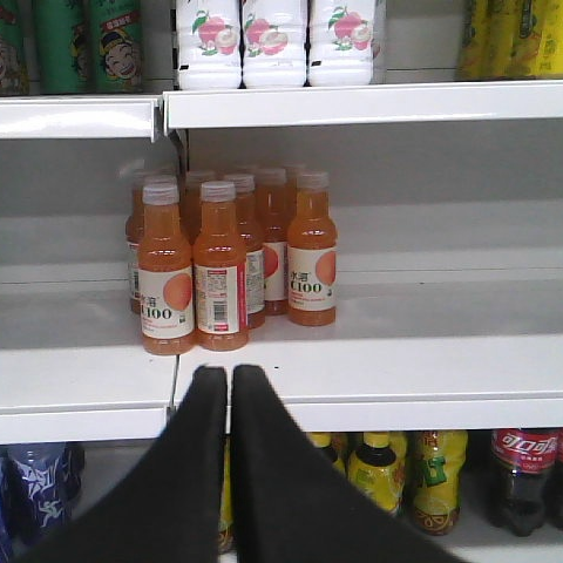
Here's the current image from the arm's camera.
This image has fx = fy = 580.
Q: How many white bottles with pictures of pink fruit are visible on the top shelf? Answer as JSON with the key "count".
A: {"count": 3}
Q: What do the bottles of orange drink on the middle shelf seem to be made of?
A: Clear plastic
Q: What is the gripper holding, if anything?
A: Nothing
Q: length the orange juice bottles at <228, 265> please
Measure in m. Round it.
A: 0.20
